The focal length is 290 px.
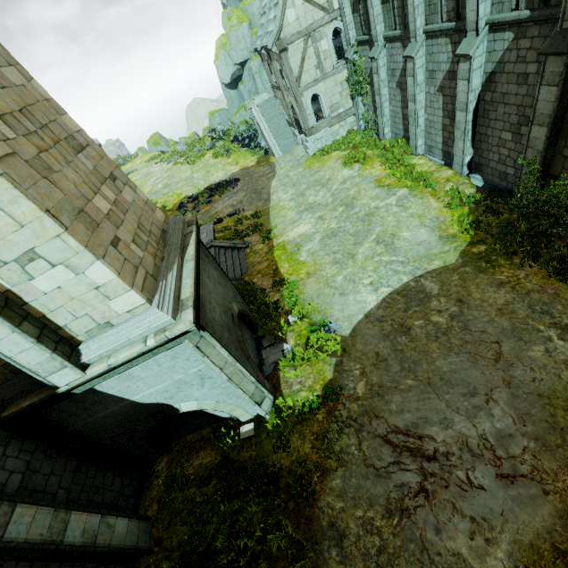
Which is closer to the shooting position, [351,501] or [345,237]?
[351,501]

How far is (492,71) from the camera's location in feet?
35.0

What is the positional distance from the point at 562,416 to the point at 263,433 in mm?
7494

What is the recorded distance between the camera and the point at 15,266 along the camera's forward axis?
5.00 metres

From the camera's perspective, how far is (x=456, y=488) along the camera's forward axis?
6488mm

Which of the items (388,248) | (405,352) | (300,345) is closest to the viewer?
(405,352)

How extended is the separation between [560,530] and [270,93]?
112 feet

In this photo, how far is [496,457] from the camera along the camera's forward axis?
657 cm

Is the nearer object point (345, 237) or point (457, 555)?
point (457, 555)

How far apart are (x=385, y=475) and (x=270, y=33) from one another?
25637mm

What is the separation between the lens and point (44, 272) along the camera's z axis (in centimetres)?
516

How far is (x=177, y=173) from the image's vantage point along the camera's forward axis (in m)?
32.7

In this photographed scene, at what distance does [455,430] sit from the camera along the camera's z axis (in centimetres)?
721

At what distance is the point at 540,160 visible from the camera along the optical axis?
9.73m

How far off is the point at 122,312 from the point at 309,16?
2181 centimetres

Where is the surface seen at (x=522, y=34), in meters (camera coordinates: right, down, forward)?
(7.69, -8.07, 9.25)

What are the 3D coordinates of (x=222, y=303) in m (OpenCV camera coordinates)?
(-1.96, 0.62, 9.14)

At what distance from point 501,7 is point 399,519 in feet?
51.1

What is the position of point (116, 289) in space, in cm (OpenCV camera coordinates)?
(-330, 12, 562)

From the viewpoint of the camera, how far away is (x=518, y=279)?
9.29 metres

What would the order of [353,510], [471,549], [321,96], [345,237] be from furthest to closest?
1. [321,96]
2. [345,237]
3. [353,510]
4. [471,549]

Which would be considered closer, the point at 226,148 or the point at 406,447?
the point at 406,447

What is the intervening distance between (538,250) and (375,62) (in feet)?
46.2
